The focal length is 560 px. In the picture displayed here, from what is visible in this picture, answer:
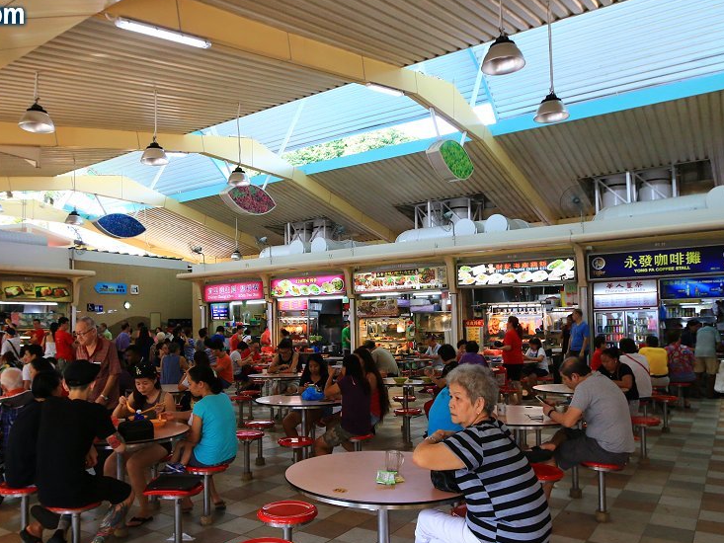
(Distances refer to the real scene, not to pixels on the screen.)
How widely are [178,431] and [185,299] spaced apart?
16.7 meters

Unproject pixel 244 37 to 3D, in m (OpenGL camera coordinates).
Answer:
(-1.32, 2.59, -6.25)

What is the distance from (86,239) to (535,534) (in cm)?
1862

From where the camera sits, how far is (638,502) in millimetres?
4914

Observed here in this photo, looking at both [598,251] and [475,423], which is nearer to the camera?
[475,423]

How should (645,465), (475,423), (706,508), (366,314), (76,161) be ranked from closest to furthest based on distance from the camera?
(475,423)
(706,508)
(645,465)
(76,161)
(366,314)

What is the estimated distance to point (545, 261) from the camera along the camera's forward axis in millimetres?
11677

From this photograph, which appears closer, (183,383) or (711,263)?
(183,383)

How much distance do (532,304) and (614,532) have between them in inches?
321

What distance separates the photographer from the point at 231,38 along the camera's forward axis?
6.10m

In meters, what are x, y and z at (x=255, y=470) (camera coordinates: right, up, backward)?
(-1.19, -2.21, -6.00)

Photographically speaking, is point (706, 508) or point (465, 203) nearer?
point (706, 508)

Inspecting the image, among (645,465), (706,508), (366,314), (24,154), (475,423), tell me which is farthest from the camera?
(366,314)

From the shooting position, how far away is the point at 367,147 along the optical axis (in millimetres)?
13584

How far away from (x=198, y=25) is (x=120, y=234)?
693 centimetres

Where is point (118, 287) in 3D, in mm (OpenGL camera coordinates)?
(-7890, -539, -17401)

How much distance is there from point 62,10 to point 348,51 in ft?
12.0

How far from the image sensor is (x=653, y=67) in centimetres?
1045

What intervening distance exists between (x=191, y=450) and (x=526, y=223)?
1117cm

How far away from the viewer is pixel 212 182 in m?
16.1

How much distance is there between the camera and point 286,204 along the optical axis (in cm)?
1587

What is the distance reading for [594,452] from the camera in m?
4.36

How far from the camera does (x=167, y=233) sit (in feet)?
62.5
